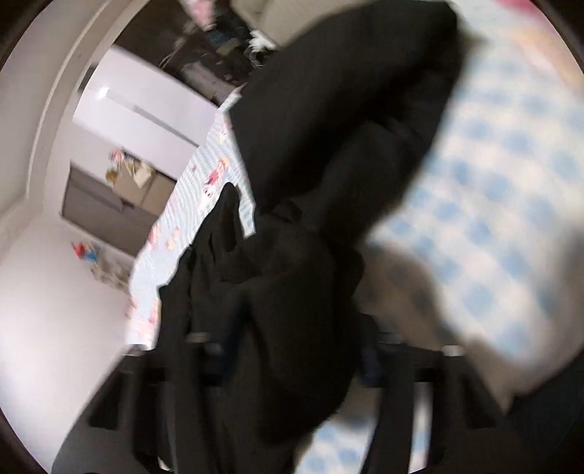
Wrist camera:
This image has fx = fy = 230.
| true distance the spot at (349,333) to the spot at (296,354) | 1.0 inches |
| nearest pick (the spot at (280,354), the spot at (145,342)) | The spot at (280,354) |
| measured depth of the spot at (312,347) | 3.0 inches |
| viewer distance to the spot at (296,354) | 2.8 inches |
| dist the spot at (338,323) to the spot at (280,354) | 1.2 inches |
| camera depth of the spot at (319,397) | 2.7 inches |
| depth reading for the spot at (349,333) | 3.4 inches |
